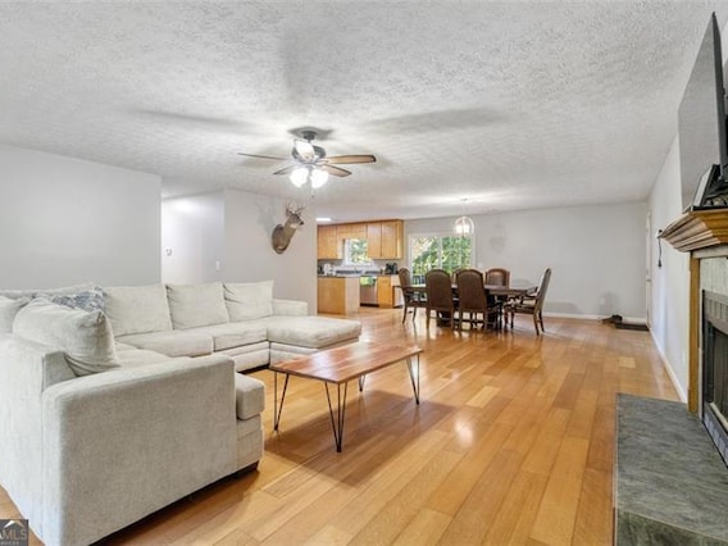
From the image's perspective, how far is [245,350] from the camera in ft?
12.9

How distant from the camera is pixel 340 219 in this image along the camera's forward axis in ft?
33.2

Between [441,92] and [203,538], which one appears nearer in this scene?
[203,538]

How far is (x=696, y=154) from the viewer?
6.29 feet

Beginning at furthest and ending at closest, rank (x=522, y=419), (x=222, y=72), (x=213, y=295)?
1. (x=213, y=295)
2. (x=522, y=419)
3. (x=222, y=72)

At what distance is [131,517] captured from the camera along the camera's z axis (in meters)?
1.56

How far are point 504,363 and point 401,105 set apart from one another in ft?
9.74

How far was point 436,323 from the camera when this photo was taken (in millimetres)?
7000

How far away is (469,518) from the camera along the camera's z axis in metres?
1.69

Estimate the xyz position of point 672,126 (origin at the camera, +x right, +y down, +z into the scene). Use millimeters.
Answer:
(2648, -1262, 3318)

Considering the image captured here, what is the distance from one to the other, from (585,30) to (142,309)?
3.98m

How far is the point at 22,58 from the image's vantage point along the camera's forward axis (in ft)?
7.21

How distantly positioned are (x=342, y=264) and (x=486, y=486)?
9429mm

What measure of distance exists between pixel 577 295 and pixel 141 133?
7.94 m

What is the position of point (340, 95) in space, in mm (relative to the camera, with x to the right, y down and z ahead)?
(-170, -1252, 2687)

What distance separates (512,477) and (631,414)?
2.93 ft

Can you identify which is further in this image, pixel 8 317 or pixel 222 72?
pixel 222 72

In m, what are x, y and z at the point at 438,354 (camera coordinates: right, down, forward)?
(0.92, 1.00, 4.72)

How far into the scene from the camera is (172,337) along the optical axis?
3432 millimetres

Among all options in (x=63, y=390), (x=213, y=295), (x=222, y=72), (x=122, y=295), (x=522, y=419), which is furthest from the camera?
(x=213, y=295)

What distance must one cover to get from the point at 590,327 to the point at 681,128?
5.32m

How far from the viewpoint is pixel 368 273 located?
10.6 metres

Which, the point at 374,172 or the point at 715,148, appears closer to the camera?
the point at 715,148
